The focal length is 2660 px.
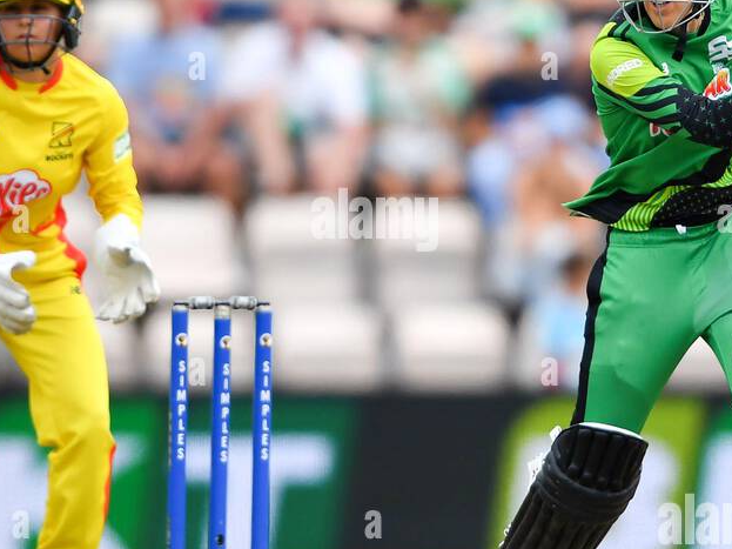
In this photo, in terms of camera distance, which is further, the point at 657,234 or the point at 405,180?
the point at 405,180

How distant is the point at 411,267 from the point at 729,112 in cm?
547

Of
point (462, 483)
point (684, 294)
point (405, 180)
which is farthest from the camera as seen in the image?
point (405, 180)

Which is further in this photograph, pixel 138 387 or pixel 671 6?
pixel 138 387

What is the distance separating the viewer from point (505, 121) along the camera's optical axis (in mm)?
13279

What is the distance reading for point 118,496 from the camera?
10738 millimetres

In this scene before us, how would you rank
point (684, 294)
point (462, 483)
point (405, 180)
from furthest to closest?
point (405, 180), point (462, 483), point (684, 294)

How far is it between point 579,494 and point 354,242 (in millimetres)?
5126

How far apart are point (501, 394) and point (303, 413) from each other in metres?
0.81

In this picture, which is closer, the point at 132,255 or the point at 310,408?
the point at 132,255

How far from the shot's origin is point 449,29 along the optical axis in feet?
45.0

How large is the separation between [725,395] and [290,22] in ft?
11.7

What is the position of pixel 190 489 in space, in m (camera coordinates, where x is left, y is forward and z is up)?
(0.72, 11.03, -0.89)

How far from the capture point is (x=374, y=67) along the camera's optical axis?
13.5 m

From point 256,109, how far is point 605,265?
17.2 feet

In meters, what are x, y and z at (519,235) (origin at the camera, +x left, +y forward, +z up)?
(-0.74, 12.89, 0.19)

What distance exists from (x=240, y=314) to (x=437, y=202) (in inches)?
53.5

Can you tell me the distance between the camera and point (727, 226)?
26.4ft

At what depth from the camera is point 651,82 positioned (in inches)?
309

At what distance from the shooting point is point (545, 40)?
13.6m

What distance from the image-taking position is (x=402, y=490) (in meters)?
10.8

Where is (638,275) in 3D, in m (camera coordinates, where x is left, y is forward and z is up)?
(-0.83, 8.08, 0.00)

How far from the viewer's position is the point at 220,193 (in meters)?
13.0
